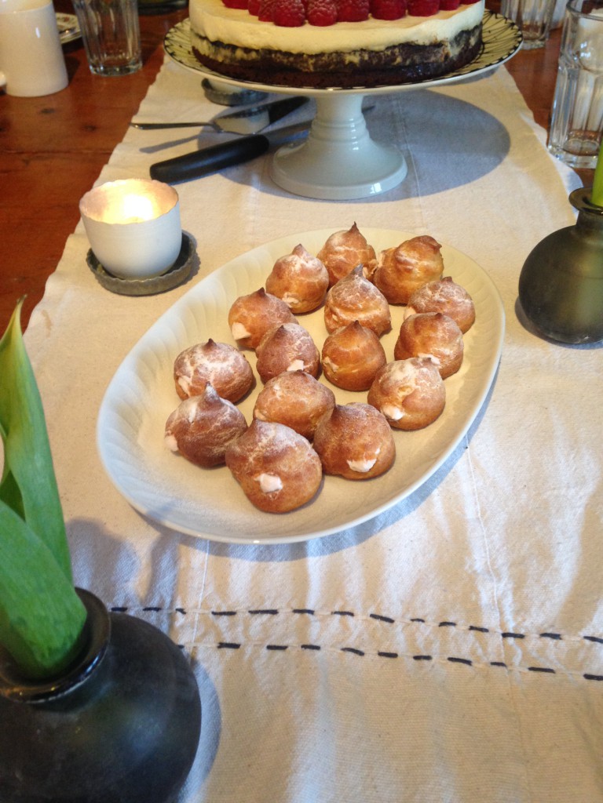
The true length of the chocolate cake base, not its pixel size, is 209mm.
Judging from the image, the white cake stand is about 283mm long.
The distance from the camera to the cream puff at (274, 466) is 557mm.
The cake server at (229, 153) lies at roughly 878mm from the camera.
